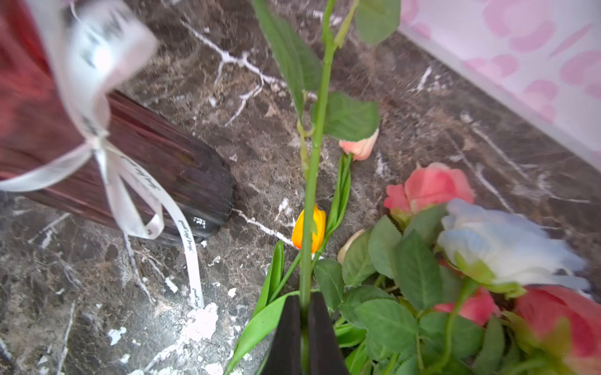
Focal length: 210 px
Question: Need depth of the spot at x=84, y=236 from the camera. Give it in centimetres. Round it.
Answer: 25

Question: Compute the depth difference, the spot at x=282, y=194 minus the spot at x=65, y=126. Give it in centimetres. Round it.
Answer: 17

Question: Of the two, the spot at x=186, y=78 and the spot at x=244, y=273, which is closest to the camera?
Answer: spot at x=244, y=273

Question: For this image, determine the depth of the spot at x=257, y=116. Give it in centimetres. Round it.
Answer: 28

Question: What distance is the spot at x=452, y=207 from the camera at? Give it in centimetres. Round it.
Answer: 19

